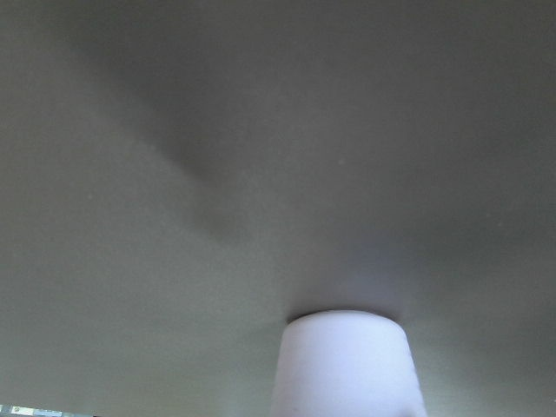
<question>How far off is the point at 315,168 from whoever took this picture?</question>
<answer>96mm</answer>
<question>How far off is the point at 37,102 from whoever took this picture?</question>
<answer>82mm</answer>
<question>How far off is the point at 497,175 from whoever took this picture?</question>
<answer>95mm</answer>
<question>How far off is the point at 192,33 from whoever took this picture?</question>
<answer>68mm</answer>
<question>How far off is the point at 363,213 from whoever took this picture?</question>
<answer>112mm</answer>
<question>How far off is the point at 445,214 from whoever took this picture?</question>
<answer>111mm</answer>
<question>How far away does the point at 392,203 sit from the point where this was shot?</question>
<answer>107mm</answer>
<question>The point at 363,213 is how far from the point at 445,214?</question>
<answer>22mm</answer>
